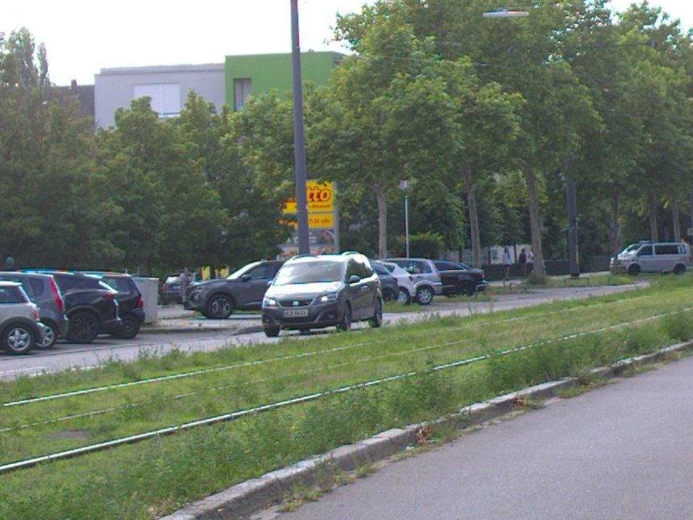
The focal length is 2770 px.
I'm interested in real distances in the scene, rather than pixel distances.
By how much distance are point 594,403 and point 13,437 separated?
5.73m

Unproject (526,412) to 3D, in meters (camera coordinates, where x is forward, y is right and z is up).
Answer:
(24.09, 1.57, -1.31)

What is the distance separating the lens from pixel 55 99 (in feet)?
250

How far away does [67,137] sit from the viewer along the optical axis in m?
78.8

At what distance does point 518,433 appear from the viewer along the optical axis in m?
21.6

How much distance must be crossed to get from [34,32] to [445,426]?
6087 cm

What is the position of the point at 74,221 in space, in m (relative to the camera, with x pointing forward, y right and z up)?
(75.99, -7.41, 1.02)

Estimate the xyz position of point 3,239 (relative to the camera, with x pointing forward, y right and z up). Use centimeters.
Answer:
(7695, -947, 55)

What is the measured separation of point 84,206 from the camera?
250ft

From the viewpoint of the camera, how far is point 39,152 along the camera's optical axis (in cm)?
7877

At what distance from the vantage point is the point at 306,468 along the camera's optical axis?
16856mm

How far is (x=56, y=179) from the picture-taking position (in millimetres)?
77873

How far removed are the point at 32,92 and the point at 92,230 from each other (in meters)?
5.54

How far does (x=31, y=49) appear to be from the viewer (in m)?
79.9

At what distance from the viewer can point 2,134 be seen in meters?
77.5
